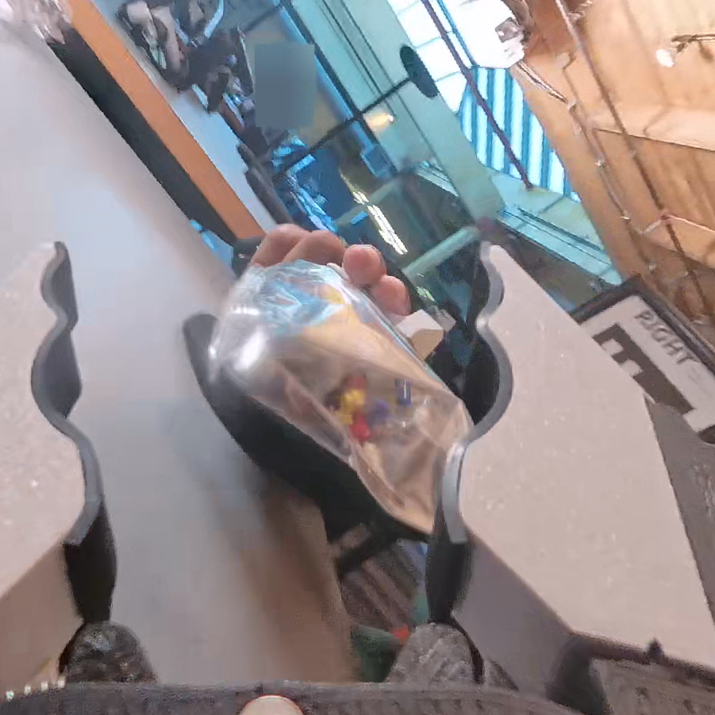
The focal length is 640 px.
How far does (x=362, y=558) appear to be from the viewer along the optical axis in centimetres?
68.0

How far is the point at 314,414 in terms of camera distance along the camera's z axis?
0.520ft

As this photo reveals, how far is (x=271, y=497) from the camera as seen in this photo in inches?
17.23

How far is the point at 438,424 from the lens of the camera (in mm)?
195

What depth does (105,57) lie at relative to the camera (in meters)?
0.642

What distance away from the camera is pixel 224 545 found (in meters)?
0.332

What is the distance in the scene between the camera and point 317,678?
0.345m

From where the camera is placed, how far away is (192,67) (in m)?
0.933

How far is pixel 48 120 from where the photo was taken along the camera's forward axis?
47.1 cm
